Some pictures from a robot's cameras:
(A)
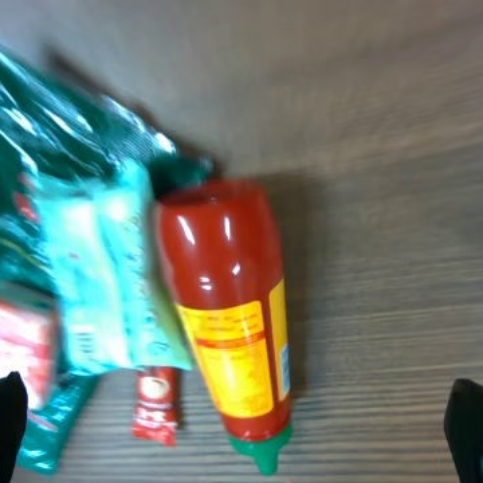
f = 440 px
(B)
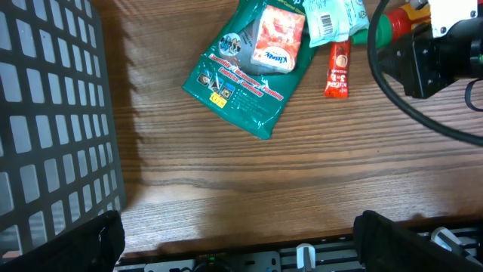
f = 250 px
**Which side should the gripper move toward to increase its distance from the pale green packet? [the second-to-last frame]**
right

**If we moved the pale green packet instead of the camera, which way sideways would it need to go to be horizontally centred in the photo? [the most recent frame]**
left

